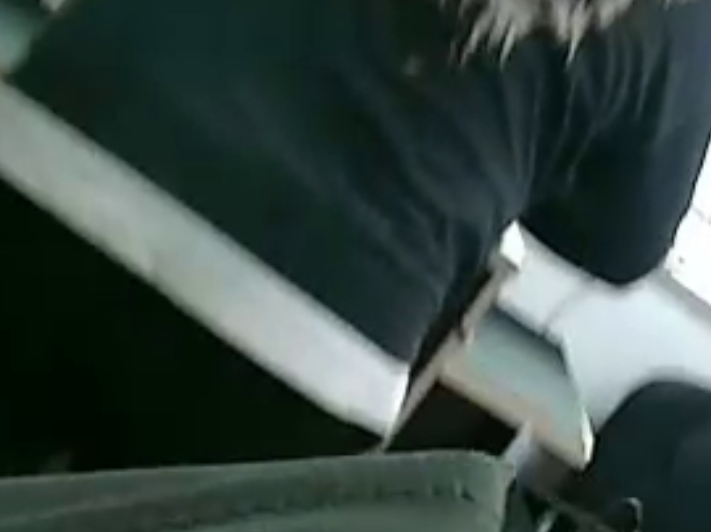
So how far away from us is point x=233, y=393 in this picture in centimeters? Leave out the unit. 84.7
Give me the range from the camera to point x=354, y=248. (in centimeters) Leave out the unit. 85.5
Distance of point x=535, y=43 from the lens in centimeters? Leave out the unit. 86.6
More than 40 centimeters between the camera and point x=209, y=227? Yes.
